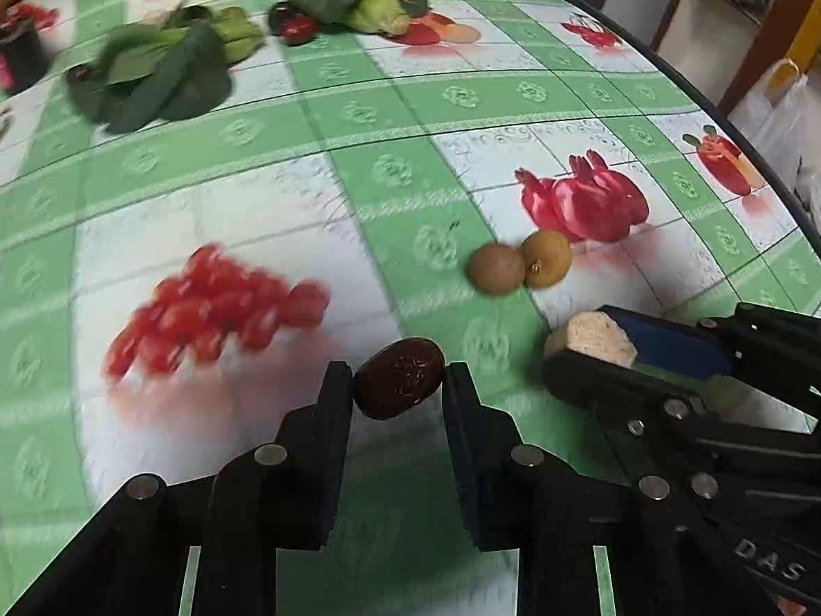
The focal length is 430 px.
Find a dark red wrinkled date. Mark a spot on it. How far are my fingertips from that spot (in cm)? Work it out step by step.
Where the fingertips would meet: pixel (394, 386), depth ≈ 13.1 cm
Dark red wrinkled date: pixel (402, 374), depth ≈ 11.8 cm
Forward = object depth - fingertip depth = 11.8 - 13.1 = -1.3 cm
Right of the fingertips ≈ 0.2 cm
Down from the fingertips ≈ -0.7 cm
Total distance = sqrt(forward^2 + right^2 + down^2) = sqrt((-1.3)^2 + 0.2^2 + (-0.7)^2) = 1.5 cm
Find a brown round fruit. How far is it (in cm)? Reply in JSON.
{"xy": [548, 255], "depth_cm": 16.7}
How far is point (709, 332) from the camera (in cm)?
12.5
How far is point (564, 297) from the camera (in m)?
0.180
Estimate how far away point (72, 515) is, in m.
0.105
